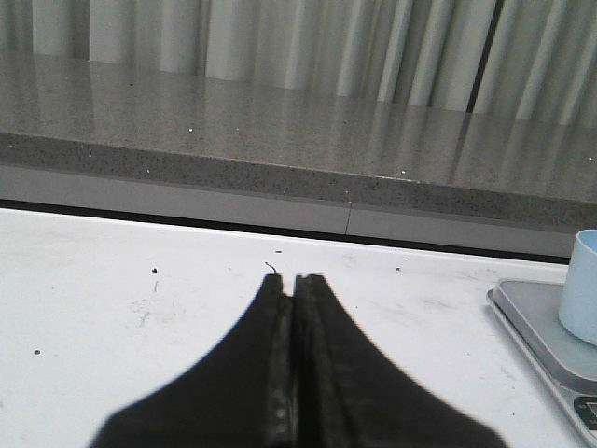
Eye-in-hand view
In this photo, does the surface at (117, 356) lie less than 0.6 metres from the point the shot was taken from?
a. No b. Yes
b
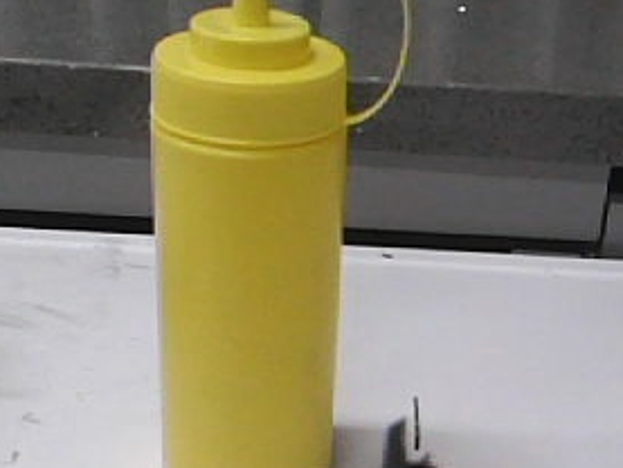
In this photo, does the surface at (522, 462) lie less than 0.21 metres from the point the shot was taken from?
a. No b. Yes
a
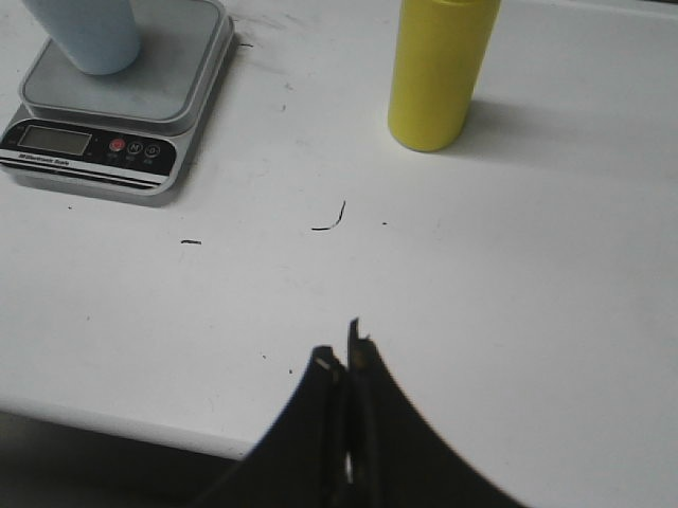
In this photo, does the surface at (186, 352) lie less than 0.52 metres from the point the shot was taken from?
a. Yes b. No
a
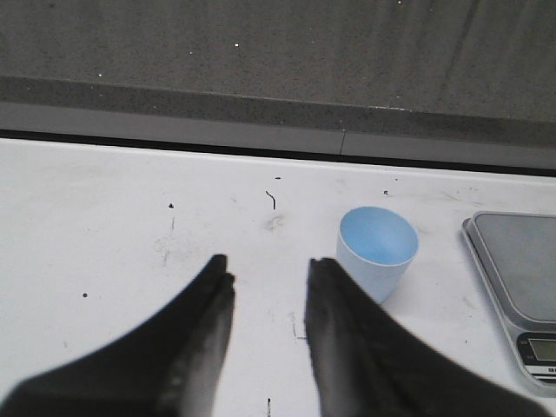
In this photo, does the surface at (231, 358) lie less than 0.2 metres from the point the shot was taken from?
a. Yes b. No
b
